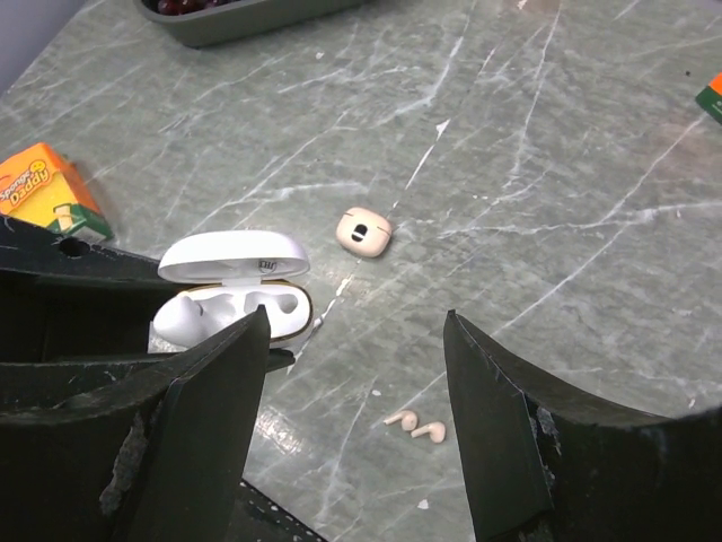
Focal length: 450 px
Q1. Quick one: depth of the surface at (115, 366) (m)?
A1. 0.150 m.

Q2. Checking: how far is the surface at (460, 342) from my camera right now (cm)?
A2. 11.9 cm.

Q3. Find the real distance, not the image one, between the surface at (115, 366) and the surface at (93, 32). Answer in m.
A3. 0.607 m.

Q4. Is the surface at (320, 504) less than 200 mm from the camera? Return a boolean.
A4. False

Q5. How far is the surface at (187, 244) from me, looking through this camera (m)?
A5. 0.156 m.

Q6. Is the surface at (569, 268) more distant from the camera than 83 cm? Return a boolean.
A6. False

